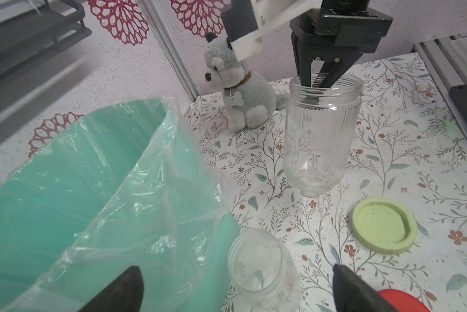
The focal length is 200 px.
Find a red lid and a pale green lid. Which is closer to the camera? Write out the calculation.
Red lid: pixel (407, 305), depth: about 22.3 cm
Pale green lid: pixel (384, 223), depth: about 30.2 cm
Compare the depths: 22.3 < 30.2
Closer to the camera: red lid
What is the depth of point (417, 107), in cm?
42.0
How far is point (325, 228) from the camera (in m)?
0.334
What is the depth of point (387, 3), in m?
0.508
